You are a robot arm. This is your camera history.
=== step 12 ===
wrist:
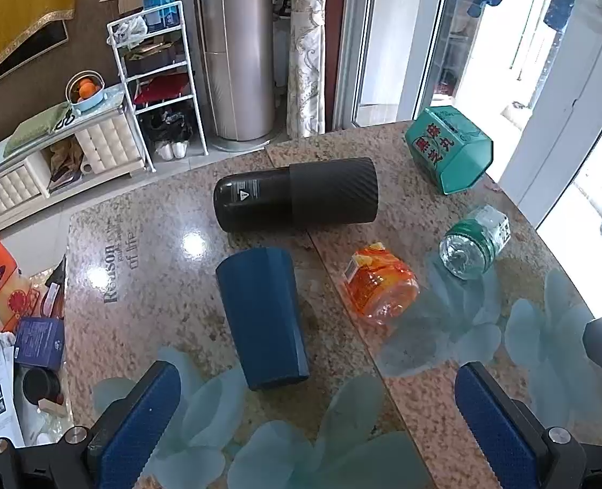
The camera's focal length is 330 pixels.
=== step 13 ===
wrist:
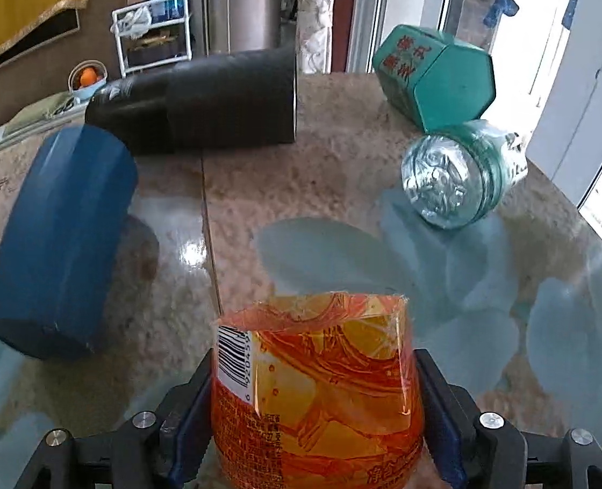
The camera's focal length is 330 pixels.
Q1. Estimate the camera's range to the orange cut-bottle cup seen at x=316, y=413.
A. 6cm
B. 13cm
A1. A. 6cm

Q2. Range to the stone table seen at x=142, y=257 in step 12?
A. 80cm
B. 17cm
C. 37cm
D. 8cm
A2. C. 37cm

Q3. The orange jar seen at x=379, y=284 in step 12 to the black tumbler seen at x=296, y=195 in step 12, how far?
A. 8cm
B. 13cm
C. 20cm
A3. B. 13cm

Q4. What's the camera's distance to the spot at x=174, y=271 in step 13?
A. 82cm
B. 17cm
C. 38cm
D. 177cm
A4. B. 17cm

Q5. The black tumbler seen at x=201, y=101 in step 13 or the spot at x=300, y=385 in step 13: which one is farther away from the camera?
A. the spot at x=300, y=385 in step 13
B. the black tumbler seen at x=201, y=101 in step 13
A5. B. the black tumbler seen at x=201, y=101 in step 13

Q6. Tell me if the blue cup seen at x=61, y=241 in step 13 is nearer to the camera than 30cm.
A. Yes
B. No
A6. A. Yes

